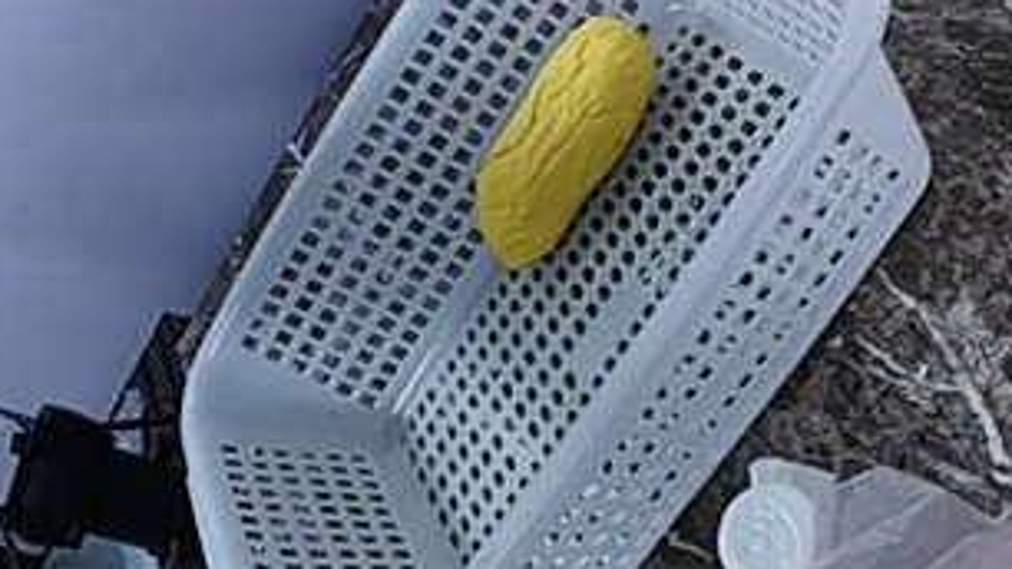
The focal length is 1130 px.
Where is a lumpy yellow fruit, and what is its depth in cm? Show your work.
Pixel: (590, 100)
Endpoints: (497, 252), (633, 29)
Apparent size = √((633 - 497)² + (252 - 29)²) = 261 px
Actual size ≈ 11.5 cm
Distance from the camera = focal length × actual size / apparent size = 1130 × 11.5 / 261 = 49.8 cm
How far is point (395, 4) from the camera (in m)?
0.785
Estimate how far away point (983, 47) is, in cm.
37.6
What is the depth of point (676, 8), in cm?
50.8
